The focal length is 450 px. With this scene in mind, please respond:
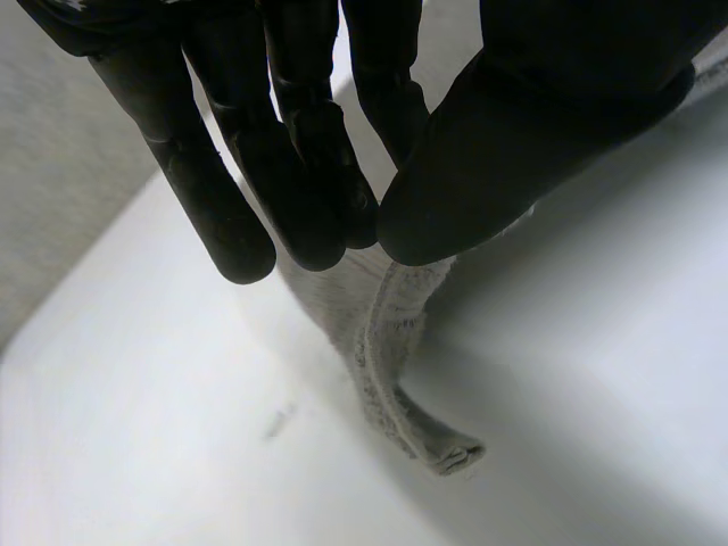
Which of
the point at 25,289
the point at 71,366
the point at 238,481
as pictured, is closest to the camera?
the point at 238,481

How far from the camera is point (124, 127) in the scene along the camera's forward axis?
66.9cm

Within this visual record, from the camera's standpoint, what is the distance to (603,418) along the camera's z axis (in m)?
0.190

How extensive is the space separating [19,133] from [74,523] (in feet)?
1.716

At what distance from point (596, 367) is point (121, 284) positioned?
0.536 m

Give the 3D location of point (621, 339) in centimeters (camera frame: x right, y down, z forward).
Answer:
(11.7, 2.9, 20.2)

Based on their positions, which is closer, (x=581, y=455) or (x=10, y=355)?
(x=581, y=455)

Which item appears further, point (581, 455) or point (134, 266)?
point (134, 266)

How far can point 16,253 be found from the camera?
2.101ft

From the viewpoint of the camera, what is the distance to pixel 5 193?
61.1 centimetres

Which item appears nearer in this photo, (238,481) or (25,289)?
(238,481)

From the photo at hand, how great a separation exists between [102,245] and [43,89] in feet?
0.726

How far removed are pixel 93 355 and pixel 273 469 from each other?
0.331m

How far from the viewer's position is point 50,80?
599 mm

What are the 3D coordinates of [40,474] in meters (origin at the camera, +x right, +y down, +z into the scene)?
(-0.300, 0.184, 0.410)

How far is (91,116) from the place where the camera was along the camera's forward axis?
63.9 centimetres

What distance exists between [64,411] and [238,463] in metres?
0.287

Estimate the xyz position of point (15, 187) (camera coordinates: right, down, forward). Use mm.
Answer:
(-486, -125, 615)

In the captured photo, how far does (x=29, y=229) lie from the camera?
2.098 feet

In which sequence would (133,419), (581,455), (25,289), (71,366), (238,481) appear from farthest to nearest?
1. (25,289)
2. (71,366)
3. (133,419)
4. (238,481)
5. (581,455)

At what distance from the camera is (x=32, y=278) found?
0.662 metres

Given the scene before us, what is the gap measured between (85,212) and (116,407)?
406mm

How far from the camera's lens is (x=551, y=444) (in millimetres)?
194
